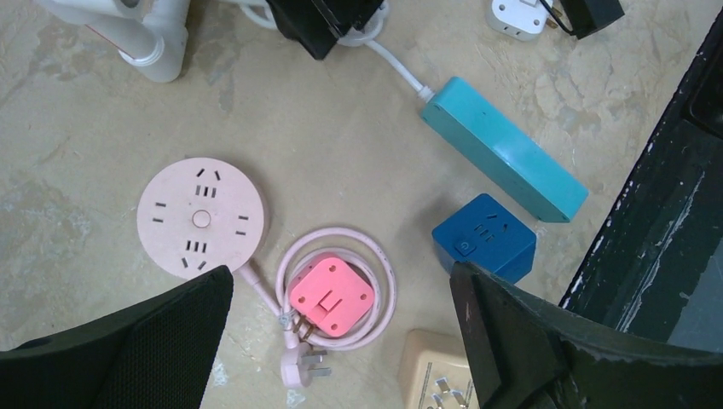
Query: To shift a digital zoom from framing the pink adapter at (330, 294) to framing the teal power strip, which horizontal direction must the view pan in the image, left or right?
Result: Right
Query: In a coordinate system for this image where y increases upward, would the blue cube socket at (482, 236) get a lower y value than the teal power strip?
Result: Yes
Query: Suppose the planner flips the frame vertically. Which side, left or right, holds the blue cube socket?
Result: Right
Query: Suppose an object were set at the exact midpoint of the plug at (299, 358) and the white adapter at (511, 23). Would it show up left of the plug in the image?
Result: No
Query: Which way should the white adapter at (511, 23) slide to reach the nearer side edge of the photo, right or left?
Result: Right
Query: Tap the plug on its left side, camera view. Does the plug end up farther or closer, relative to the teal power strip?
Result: Closer
